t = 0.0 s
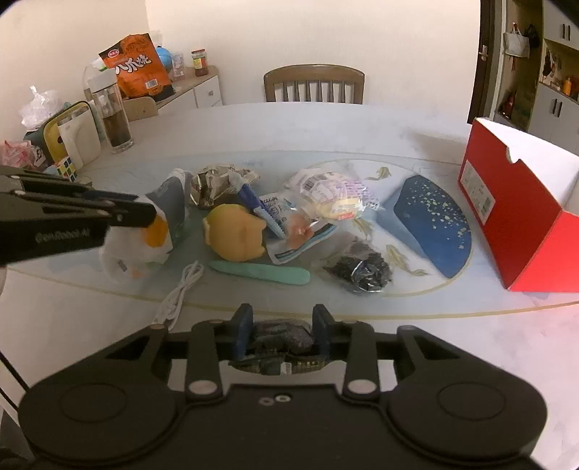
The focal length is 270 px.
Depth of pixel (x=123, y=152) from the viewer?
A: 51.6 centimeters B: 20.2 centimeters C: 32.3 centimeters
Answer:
A
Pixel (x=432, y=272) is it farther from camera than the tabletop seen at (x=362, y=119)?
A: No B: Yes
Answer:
A
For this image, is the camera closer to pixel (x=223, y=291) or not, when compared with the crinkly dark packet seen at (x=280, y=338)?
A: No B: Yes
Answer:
A
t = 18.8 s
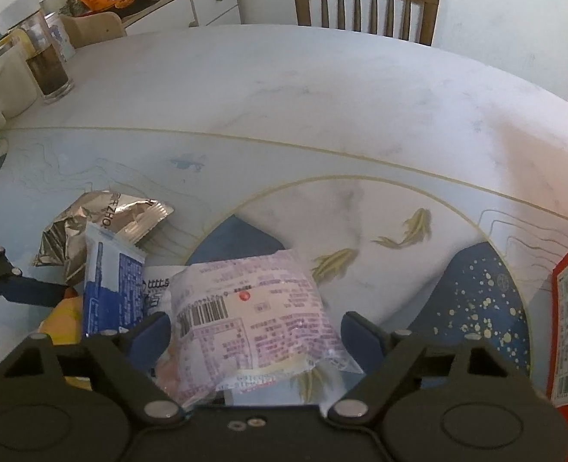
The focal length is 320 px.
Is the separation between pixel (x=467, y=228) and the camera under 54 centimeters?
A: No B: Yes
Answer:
B
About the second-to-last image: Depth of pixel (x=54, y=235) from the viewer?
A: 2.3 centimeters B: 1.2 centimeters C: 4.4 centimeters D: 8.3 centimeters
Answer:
D
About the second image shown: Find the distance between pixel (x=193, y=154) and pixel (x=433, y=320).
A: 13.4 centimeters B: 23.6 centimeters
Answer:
B
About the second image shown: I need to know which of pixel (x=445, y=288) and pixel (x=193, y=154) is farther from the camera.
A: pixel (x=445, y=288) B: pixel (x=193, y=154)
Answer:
B
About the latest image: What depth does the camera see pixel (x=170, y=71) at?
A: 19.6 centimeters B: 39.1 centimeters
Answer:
B
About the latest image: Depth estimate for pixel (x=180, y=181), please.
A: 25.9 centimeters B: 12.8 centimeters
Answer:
A
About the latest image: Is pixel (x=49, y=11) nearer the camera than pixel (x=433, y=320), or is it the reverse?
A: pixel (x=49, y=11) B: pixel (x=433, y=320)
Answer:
B
